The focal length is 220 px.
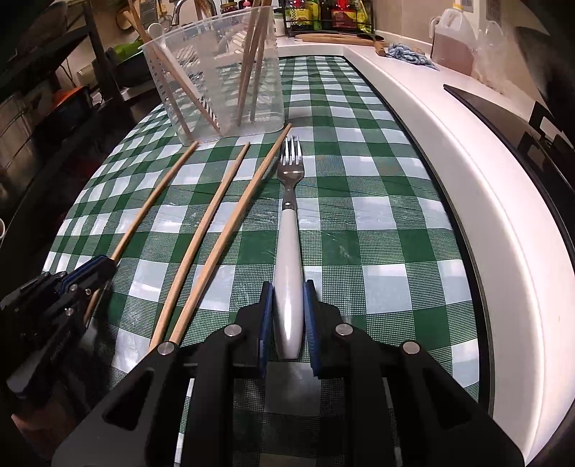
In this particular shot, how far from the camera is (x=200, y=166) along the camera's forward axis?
216 mm

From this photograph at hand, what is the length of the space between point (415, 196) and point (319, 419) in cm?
17.8

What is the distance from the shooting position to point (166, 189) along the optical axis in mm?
201

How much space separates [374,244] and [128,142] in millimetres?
431

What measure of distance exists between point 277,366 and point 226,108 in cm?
25.3

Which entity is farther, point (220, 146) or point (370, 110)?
point (370, 110)

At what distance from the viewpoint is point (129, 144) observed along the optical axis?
302 millimetres

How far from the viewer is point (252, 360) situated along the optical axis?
0.07 meters

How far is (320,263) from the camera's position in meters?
0.14

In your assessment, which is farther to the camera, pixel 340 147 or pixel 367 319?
pixel 340 147

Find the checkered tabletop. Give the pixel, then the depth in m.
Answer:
[377,223], 0.154 m

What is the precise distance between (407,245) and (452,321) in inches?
2.51

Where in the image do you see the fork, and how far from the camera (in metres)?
[289, 252], 0.138 metres

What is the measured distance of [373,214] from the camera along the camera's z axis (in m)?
0.16

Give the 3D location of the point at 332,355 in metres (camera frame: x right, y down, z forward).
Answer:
(0.016, 0.043, 0.070)

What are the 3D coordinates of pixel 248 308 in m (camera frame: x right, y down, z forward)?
(-0.018, 0.034, 0.096)

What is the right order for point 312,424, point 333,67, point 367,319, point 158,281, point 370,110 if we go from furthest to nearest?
point 333,67
point 370,110
point 158,281
point 367,319
point 312,424

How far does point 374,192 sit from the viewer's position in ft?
0.56

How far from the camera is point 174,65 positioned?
0.16m
